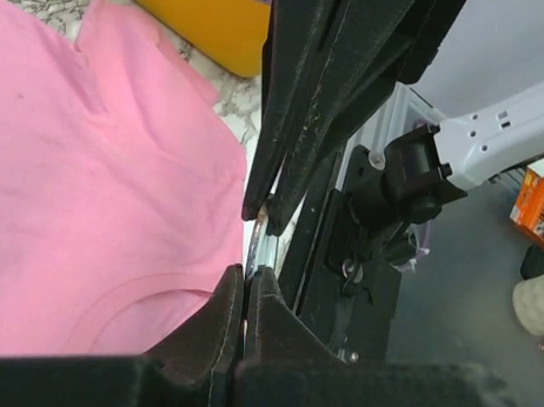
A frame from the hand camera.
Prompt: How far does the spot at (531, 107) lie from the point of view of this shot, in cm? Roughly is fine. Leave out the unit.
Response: 41

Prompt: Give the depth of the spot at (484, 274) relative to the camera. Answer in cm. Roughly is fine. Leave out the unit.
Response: 68

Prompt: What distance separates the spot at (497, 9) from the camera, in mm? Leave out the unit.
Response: 652

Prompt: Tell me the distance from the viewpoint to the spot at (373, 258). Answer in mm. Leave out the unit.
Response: 564

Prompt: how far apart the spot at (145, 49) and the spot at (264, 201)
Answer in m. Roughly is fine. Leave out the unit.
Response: 0.39

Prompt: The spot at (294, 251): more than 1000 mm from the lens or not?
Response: no

